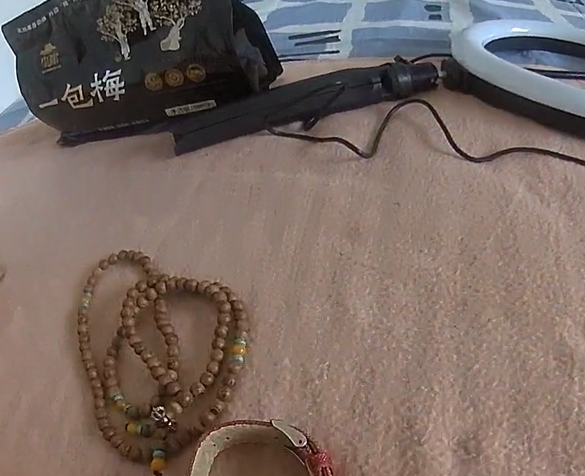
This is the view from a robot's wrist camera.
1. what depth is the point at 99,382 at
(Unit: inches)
8.5 in.
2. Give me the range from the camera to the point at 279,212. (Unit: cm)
28.3 cm.
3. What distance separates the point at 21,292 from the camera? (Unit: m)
0.289 m.
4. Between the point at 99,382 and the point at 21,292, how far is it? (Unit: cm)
12.3 cm.
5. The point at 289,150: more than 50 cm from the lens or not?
No.
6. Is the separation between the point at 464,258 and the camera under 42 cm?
Yes.
